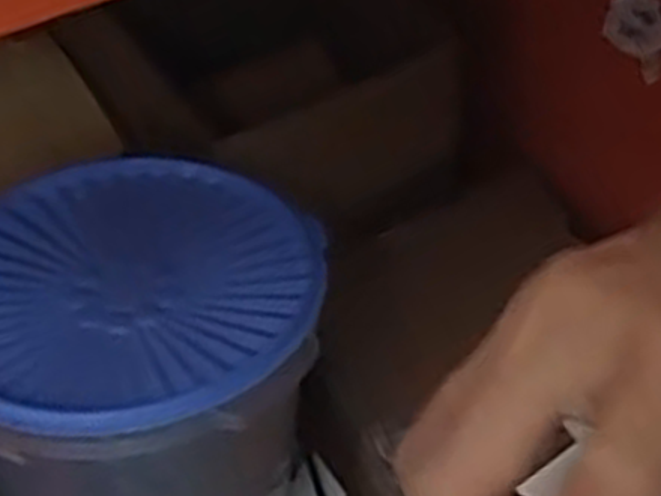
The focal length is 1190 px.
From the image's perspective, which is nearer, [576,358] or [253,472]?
[576,358]

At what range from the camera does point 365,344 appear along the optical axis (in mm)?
977

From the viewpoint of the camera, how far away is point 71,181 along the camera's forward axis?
79.8cm

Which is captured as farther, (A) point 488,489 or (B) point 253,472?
(B) point 253,472

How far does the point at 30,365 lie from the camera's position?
69.8cm

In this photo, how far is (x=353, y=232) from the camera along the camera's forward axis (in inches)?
37.93

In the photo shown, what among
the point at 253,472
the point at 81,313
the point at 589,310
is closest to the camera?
the point at 589,310

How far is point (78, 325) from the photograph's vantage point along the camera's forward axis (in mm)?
722

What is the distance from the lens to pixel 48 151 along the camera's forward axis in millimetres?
984

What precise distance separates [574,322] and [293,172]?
687 millimetres

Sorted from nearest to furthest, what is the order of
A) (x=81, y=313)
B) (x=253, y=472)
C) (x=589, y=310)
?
(x=589, y=310) < (x=81, y=313) < (x=253, y=472)

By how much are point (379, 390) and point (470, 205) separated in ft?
0.56

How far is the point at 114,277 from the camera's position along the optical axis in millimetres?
752

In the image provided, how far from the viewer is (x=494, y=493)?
24.9 cm

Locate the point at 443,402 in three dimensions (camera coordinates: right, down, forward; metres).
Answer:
(0.025, 0.034, 0.263)

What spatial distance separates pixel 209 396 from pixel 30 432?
0.318 feet

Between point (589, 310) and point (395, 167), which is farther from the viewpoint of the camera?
point (395, 167)

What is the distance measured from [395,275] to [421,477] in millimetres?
727

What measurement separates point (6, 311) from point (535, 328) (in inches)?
21.00

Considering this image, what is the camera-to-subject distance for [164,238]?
30.77 inches

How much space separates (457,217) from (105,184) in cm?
31.4

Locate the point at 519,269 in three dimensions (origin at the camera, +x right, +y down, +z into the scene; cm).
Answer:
(16.1, 1.9, 100.7)

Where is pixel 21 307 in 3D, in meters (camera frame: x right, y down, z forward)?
(-0.182, 0.034, 0.730)
